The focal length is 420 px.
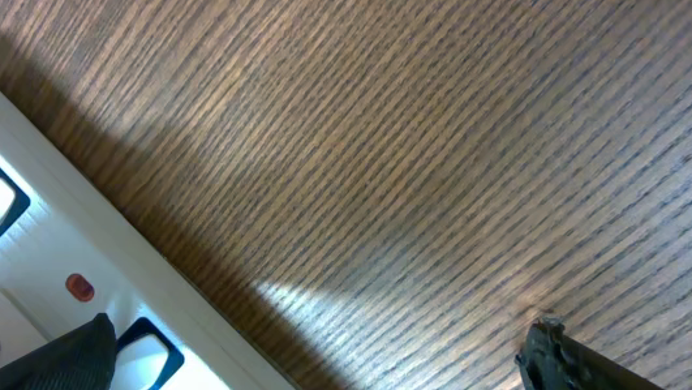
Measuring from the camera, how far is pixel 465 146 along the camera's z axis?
0.313 ft

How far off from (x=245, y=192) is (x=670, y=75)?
9.5 cm

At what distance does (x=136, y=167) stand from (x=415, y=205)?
7.5 centimetres

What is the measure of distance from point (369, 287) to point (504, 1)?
7.1 cm

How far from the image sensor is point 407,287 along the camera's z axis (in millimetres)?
105

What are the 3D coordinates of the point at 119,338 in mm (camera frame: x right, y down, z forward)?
(-54, 34, 98)

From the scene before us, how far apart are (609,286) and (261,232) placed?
0.267 feet

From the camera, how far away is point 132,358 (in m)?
0.097

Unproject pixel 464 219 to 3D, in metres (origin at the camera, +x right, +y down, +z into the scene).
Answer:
(0.027, 0.006, 0.099)

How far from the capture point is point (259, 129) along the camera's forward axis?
0.103 meters

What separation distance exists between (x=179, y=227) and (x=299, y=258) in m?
0.034

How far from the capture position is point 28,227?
96 mm

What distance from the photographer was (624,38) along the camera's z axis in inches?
3.39

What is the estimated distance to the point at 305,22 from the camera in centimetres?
9.6

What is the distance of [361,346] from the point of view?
4.32 inches

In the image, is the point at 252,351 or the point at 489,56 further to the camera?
the point at 252,351

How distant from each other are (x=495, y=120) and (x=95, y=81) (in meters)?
0.102

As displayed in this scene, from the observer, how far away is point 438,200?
9.9 centimetres

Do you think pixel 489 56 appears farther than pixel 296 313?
No

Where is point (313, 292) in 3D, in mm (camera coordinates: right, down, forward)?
(-9, 25, 109)
